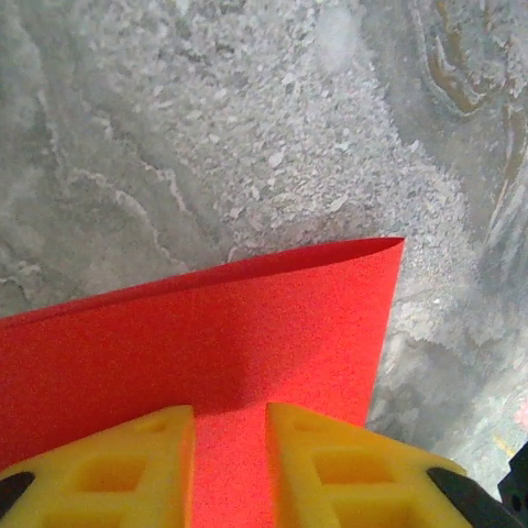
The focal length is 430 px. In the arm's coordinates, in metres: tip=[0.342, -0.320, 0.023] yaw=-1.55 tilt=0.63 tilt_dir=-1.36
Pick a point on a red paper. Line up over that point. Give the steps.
Red paper: at (227, 340)
Where the gripper would land: (217, 417)
Offset right in the picture ≈ 0.002 m
Offset up in the picture ≈ 0.019 m
Picture right, in the arm's axes = (cos(yaw), sin(yaw)) = (cos(-1.55), sin(-1.55)) = (0.021, -1.000)
Picture up, in the arm's axes = (-sin(yaw), cos(yaw)) = (1.000, 0.021)
Move = offset right × picture right + offset up × picture up = 0.002 × (0.021, -1.000) + 0.019 × (1.000, 0.021) = (0.019, -0.002) m
Goal = tip + move = (0.342, -0.320) + (0.019, -0.002) = (0.361, -0.322) m
Length of the move = √(0.019² + (-0.002)²) = 0.019 m
Lined up to begin with (within 0.02 m)? 0.019 < 0.02, so yes
